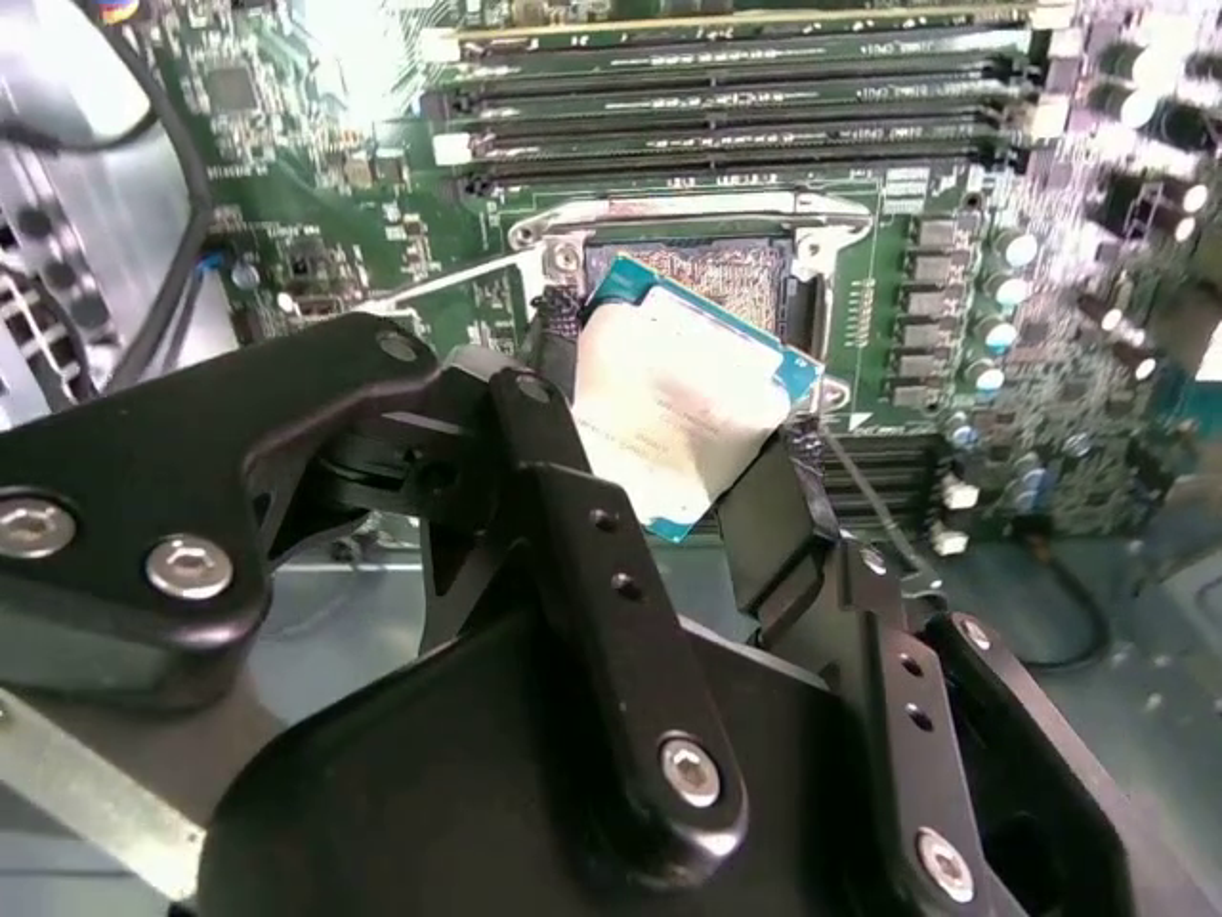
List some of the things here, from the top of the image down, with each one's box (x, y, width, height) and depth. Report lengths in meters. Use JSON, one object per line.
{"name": "green motherboard", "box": [153, 0, 1048, 533], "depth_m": 0.208}
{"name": "black cable", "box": [86, 11, 126, 381], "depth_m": 0.193}
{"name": "silver cylindrical capacitor", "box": [1102, 42, 82, 50], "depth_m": 0.183}
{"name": "silver cylindrical capacitor", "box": [1090, 84, 69, 46], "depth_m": 0.187}
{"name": "black RAM slot", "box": [477, 97, 508, 46], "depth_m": 0.197}
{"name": "black RAM slot", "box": [472, 113, 525, 49], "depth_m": 0.196}
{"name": "black RAM slot", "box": [460, 141, 550, 56], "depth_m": 0.202}
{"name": "silver cylindrical capacitor", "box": [991, 229, 50, 40], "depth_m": 0.207}
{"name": "silver cylindrical capacitor", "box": [981, 271, 50, 42], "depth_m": 0.214}
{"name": "silver cylindrical capacitor", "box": [974, 313, 46, 42], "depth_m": 0.221}
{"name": "silver cylindrical capacitor", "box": [962, 353, 42, 42], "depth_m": 0.229}
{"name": "silver cylindrical capacitor", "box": [939, 411, 41, 38], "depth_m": 0.241}
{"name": "black cable", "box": [1020, 550, 95, 124], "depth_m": 0.231}

